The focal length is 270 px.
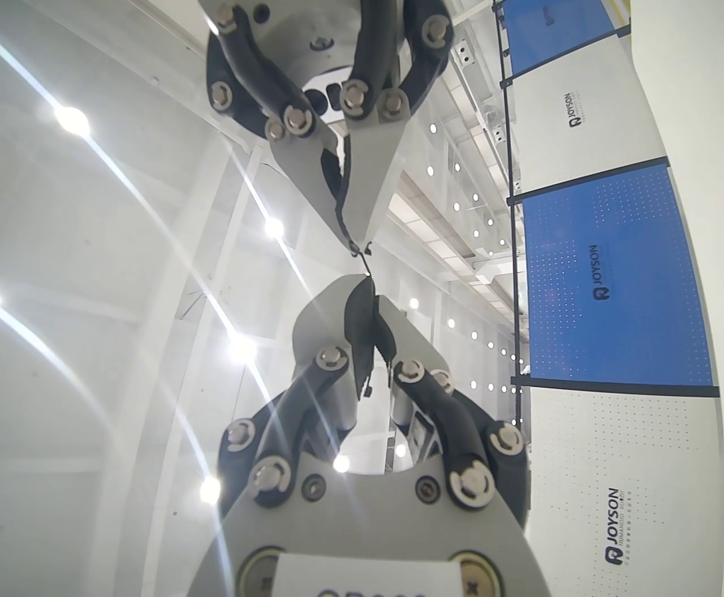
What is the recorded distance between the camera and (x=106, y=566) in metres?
2.925

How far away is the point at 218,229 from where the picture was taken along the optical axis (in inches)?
158.55

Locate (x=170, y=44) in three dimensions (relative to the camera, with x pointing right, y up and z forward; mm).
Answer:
(-2626, 3395, 3278)

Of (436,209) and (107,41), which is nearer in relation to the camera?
(107,41)

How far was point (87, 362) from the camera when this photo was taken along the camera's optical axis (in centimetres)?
304.7

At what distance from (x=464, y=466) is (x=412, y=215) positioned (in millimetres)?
6015

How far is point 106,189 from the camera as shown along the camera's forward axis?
10.339ft

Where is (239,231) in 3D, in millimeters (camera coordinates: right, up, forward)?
(-2003, 1064, 4207)

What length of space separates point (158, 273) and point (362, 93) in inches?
176.17

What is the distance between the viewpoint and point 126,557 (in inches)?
121.65

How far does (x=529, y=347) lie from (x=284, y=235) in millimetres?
4062

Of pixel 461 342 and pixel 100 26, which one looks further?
pixel 461 342

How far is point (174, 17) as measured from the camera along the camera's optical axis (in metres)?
2.991

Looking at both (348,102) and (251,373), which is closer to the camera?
(348,102)

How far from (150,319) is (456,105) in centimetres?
610.9

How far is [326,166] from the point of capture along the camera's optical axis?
0.323 ft

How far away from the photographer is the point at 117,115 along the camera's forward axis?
315.0cm
